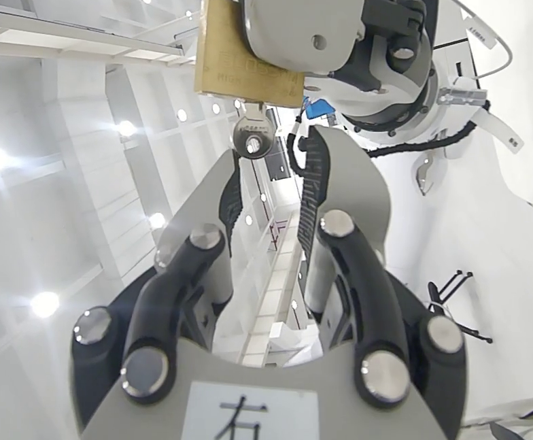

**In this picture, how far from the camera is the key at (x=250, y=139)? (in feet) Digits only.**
0.4

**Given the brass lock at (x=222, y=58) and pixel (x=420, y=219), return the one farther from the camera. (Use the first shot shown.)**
pixel (x=420, y=219)

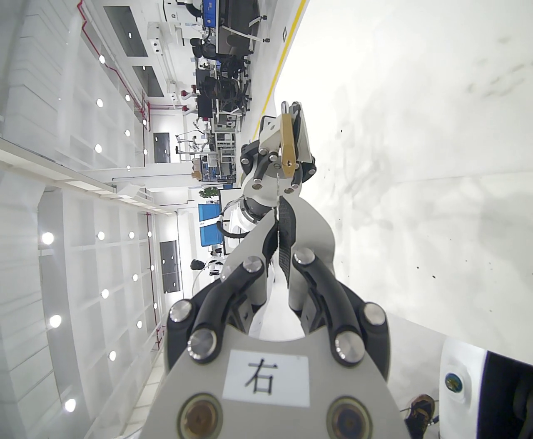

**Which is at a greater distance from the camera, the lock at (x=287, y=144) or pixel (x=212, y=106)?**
pixel (x=212, y=106)

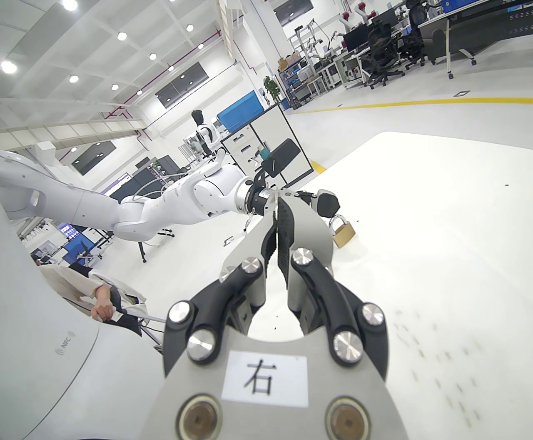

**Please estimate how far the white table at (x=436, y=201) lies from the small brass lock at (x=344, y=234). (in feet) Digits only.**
0.5

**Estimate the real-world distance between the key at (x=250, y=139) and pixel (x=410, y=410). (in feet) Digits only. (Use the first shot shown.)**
0.3

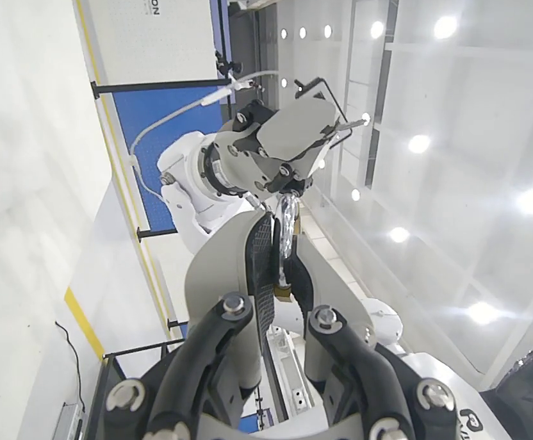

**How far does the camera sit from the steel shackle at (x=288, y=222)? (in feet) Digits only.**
0.4

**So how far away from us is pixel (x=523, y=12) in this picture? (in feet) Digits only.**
10.1

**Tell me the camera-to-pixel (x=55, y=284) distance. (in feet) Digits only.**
1.2

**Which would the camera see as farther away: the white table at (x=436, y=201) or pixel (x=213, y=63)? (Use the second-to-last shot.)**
pixel (x=213, y=63)

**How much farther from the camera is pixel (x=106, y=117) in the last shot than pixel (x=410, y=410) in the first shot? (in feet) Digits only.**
9.4

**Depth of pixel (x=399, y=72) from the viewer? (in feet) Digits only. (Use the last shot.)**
15.8

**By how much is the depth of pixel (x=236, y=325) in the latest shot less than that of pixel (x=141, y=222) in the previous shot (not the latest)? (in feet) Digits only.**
1.3

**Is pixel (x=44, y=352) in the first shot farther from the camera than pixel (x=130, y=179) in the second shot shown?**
nope

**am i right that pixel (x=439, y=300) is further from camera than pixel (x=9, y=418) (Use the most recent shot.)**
yep

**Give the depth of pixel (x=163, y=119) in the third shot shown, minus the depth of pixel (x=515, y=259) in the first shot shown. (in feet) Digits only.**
11.9

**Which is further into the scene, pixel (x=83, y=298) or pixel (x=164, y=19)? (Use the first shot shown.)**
pixel (x=164, y=19)

